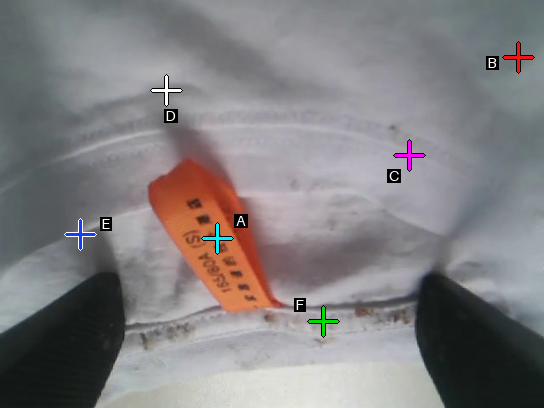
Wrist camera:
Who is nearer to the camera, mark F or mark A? Mark A is closer to the camera.
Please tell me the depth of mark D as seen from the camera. I'd estimate 8.7 centimeters.
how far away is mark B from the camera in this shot Approximately 8.4 centimeters.
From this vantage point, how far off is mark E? It's roughly 10.4 centimeters from the lens.
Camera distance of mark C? I'd estimate 9.2 centimeters.
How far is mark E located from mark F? My estimate is 6.9 centimeters.
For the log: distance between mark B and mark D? I'd say 7.1 centimeters.
